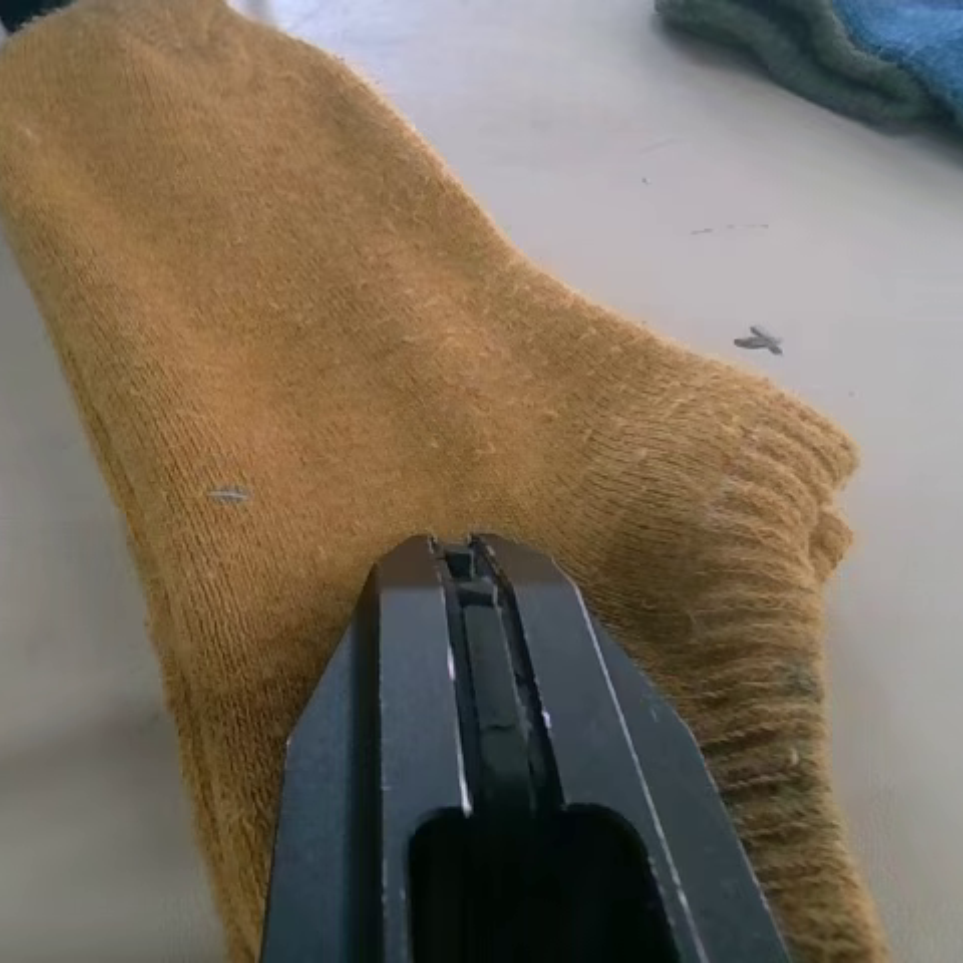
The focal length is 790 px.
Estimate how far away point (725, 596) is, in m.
0.09
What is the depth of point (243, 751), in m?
0.08
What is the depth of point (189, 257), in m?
0.13
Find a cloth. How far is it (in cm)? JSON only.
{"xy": [324, 370], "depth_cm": 11.7}
